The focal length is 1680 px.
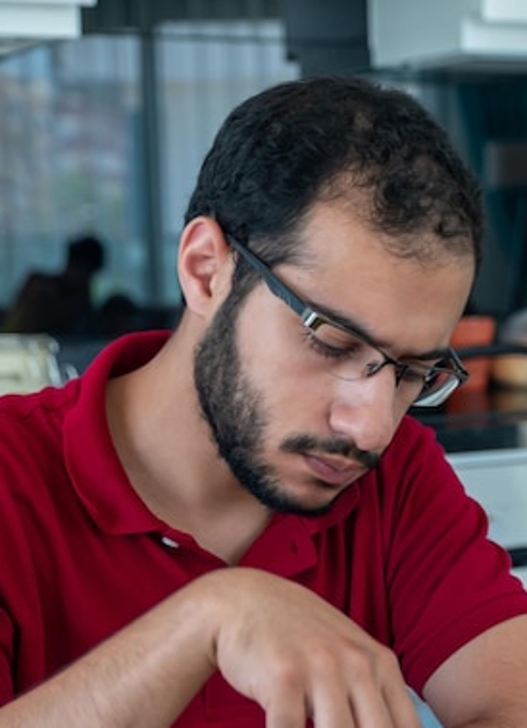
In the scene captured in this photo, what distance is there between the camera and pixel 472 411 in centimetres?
307

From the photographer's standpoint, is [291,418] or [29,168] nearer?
[291,418]

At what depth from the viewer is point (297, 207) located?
56.0 inches

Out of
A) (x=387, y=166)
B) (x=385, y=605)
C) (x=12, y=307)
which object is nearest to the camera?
(x=387, y=166)

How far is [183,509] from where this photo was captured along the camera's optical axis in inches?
61.7

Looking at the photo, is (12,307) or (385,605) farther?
(12,307)

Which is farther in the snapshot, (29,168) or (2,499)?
(29,168)

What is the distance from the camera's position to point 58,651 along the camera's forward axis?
4.86ft

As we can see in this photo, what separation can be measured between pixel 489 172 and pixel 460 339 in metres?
0.45

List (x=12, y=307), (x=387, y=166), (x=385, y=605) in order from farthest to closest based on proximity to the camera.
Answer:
(x=12, y=307)
(x=385, y=605)
(x=387, y=166)

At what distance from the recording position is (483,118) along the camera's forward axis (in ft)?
12.0

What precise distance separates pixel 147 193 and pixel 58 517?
190 centimetres

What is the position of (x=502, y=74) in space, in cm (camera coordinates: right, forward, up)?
(52, 366, 63)

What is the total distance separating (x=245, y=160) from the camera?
148 cm

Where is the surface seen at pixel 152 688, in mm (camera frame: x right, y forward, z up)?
(-75, 1127, -219)

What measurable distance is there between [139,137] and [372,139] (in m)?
1.94

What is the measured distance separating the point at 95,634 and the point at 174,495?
16cm

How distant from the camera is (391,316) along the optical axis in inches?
54.1

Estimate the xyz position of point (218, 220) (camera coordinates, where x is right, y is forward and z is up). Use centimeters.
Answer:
(-4, 150, 13)

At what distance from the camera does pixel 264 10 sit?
342 cm

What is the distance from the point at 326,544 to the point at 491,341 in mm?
1908

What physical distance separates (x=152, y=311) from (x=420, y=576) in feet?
5.76

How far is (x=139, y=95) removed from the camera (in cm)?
331
